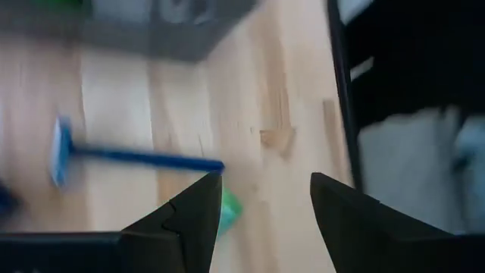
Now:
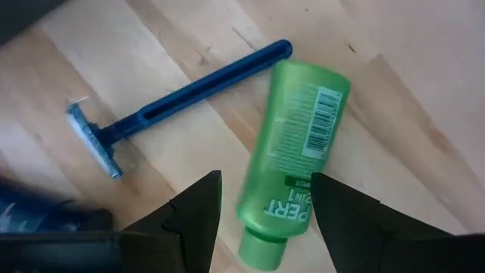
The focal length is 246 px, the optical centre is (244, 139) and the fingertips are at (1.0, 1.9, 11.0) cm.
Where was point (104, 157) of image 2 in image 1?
[60, 165]
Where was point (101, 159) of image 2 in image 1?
[55, 164]
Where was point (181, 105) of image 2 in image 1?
[137, 160]
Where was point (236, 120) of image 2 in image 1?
[164, 190]
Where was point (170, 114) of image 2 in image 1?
[126, 161]
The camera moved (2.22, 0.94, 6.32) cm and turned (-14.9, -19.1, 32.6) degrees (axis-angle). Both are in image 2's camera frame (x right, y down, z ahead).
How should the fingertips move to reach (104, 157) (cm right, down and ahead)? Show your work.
Match in image 1: (60, 165)
Lens distortion: small
Corrected for the turn = (60, 165) rotated by (14.9, 19.1, -32.6) degrees = (184, 163)
Disparity in x = 184 - 104 = 80 px
Pixels from centre = 184 - 244 = -60 px
Depth = (focal length · move right - pixels from centre · move ahead) / disparity = (246 · 2.22 - (-60) · 6.32) / 80 = (546.12 - (-379.2)) / 80 = 925.32 / 80 = 11.6 cm
Right of the camera = (x - centre x) · depth / focal length = (104 - 244) · 11.6 / 246 = -6.6 cm
Down from the camera = (y - centre y) · depth / focal length = (157 - 139) · 11.6 / 246 = 0.8 cm
From the fingertips = (right, down, depth) - fingertips = (-6.6, 0.8, 11.6) - (1.0, 1.9, 11.0) = (-7.6, -1.1, 0.6) cm
Would closing now pinch that exact spot? no
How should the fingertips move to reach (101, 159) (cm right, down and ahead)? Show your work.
Match in image 1: (55, 164)
Lens distortion: small
Corrected for the turn = (55, 164) rotated by (14.9, 19.1, -32.6) degrees = (180, 164)
Disparity in x = 180 - 101 = 79 px
Pixels from centre = 180 - 244 = -64 px
Depth = (focal length · move right - pixels from centre · move ahead) / disparity = (246 · 2.22 - (-64) · 6.32) / 79 = (546.12 - (-404.48)) / 79 = 950.6 / 79 = 12.0 cm
Right of the camera = (x - centre x) · depth / focal length = (101 - 244) · 12.0 / 246 = -7.0 cm
Down from the camera = (y - centre y) · depth / focal length = (159 - 139) · 12.0 / 246 = 1.0 cm
From the fingertips = (right, down, depth) - fingertips = (-7.0, 1.0, 12.0) - (1.0, 1.9, 11.0) = (-8.0, -0.9, 1.0) cm
Would closing now pinch that exact spot? no
